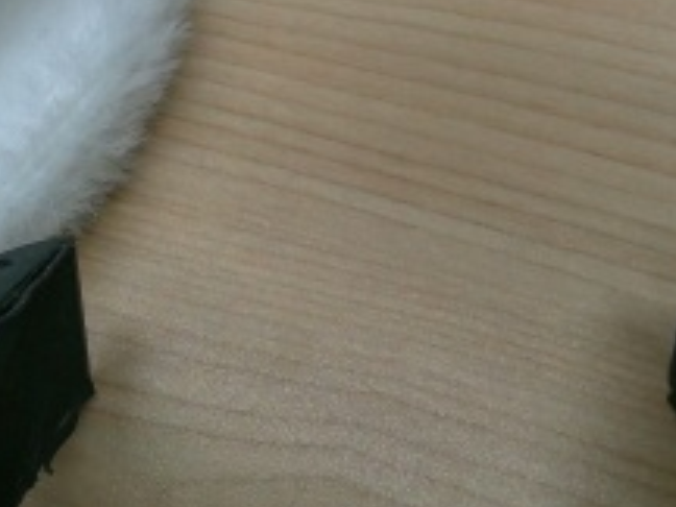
Can you tell how far the spot at 658,286 is from the camera? Reply in plain English.
The distance between the lens and the spot at 658,286 is 10.7 cm.
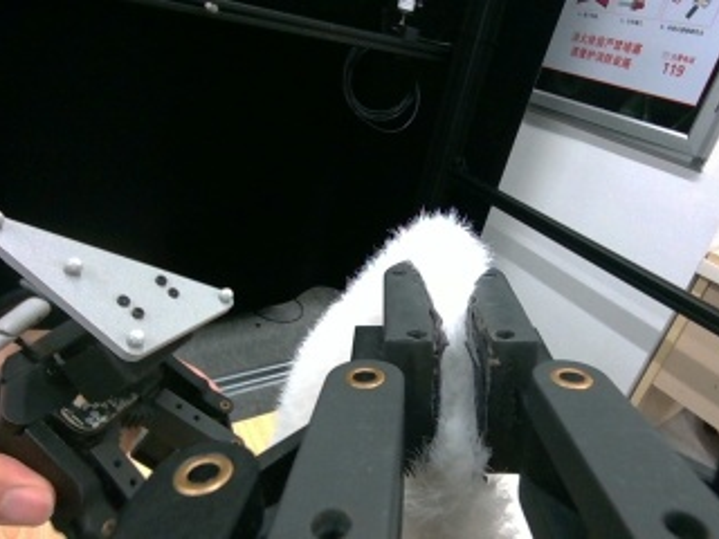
Can you tell how far the spot at 259,434 is from the camera? Reply in plain English.
The distance between the lens and the spot at 259,434 is 60.4 cm.
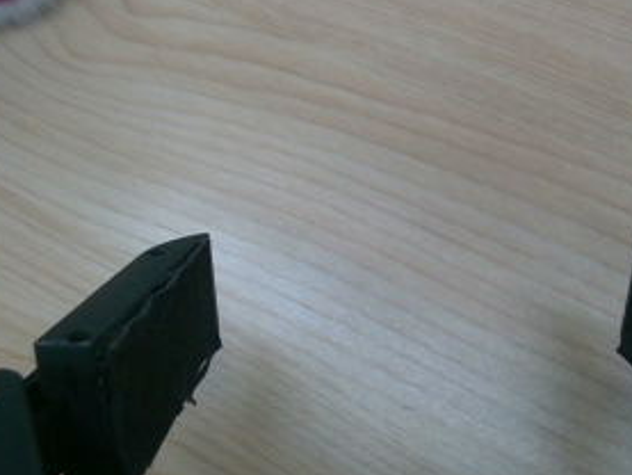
Can you tell how far the spot at 300,156 is from the camera? Reply in plain English.
The distance between the lens and the spot at 300,156 is 14.2 cm.
